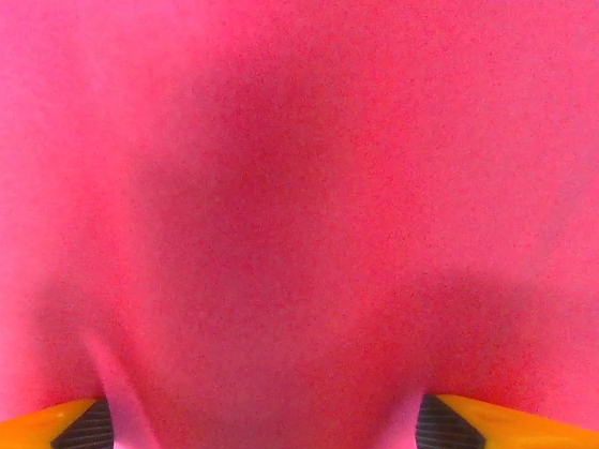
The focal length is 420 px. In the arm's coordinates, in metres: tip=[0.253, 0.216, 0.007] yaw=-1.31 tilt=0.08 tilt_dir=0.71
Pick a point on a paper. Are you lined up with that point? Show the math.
Paper: pixel (256, 214)
Where the gripper would land: (265, 416)
Offset right in the picture ≈ -0.001 m
Offset up in the picture ≈ 0.047 m
Picture right, in the arm's axes = (cos(yaw), sin(yaw)) = (cos(-1.31), sin(-1.31)) = (0.258, -0.966)
Picture up, in the arm's axes = (-sin(yaw), cos(yaw)) = (0.966, 0.258)
Move = offset right × picture right + offset up × picture up = -0.001 × (0.258, -0.966) + 0.047 × (0.966, 0.258) = (0.045, 0.013) m
Goal = tip + move = (0.253, 0.216) + (0.045, 0.013) = (0.298, 0.229) m
Distance to move = √(0.045² + 0.013²) = 0.047 m
Lined up (within 0.02 m)? 0.047 ≥ 0.02, so no
